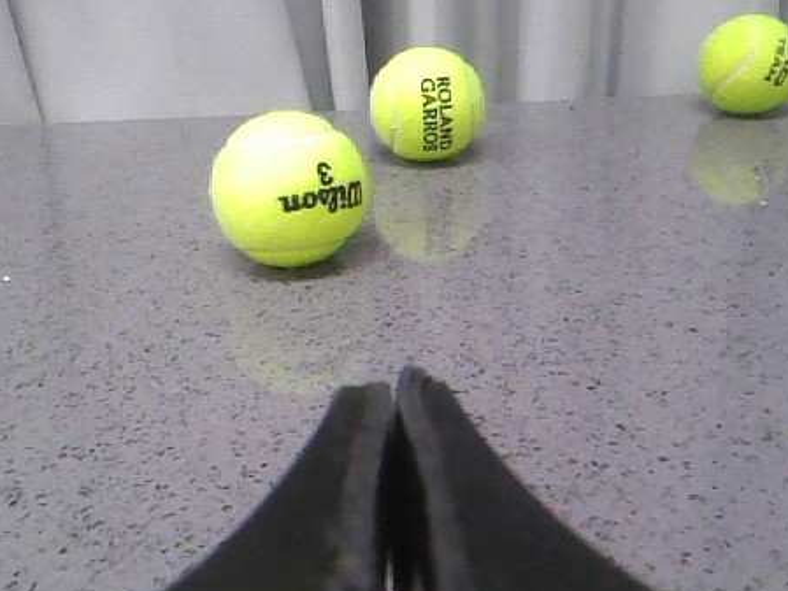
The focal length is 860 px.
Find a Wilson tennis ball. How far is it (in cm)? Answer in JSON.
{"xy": [288, 190], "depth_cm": 34.6}
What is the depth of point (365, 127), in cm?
59.7
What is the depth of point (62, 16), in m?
0.61
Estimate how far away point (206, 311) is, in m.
0.35
